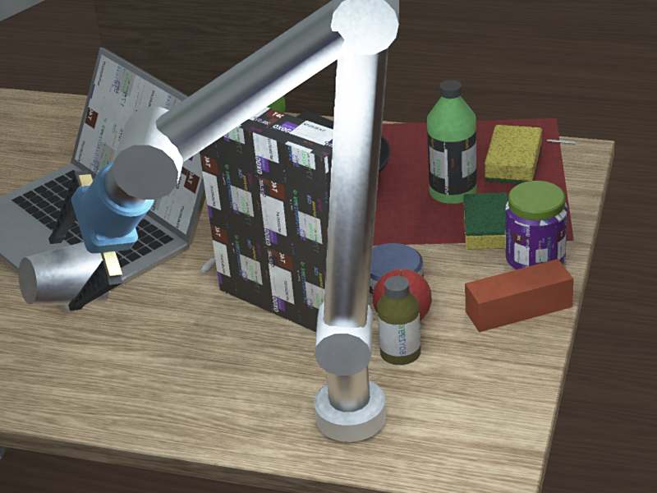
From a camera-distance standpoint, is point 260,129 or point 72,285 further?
point 260,129

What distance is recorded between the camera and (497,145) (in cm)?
211.8

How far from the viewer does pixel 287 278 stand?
1.826 m

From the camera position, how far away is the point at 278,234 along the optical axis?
1789 millimetres

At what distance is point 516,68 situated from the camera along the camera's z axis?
13.003 ft

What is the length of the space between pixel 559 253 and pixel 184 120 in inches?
27.89

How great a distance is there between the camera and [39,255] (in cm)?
158.4

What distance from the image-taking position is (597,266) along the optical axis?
3218mm

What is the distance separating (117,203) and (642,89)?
264.9 cm

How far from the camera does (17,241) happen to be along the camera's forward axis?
204.3 centimetres

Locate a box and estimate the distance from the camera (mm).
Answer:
(271, 212), 1775 mm

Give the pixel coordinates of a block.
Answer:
(518, 295)

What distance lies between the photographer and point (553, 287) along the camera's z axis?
182.3 centimetres

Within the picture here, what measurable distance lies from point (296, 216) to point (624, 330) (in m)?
1.467

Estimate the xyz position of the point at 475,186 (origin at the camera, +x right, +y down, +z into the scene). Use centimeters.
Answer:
(21.6, -8.8, 207.2)

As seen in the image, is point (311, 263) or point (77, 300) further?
point (311, 263)

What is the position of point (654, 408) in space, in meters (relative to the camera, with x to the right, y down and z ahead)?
(0.653, 0.325, 2.835)

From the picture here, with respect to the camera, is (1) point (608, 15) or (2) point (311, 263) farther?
(1) point (608, 15)

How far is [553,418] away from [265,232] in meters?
0.429
